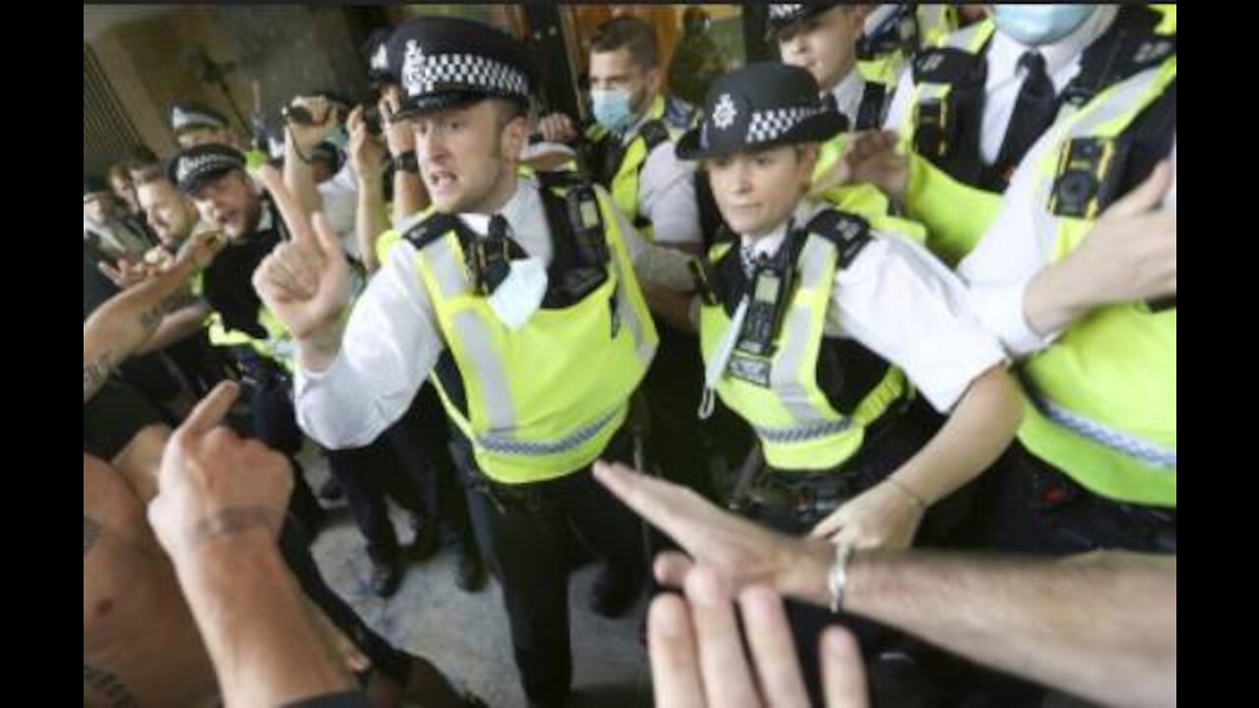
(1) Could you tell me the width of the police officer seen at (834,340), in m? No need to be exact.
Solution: 0.44 metres wide.
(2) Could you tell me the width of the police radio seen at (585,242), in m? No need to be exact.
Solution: 0.06 metres wide.
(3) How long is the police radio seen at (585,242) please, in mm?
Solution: It comes to about 199 millimetres.
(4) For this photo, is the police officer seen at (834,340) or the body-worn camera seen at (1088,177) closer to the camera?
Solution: The body-worn camera is closer to the camera.
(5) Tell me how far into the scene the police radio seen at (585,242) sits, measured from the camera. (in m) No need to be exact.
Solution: Estimated at 1.39 metres.
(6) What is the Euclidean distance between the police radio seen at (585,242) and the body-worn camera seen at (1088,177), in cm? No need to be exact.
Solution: About 77 centimetres apart.
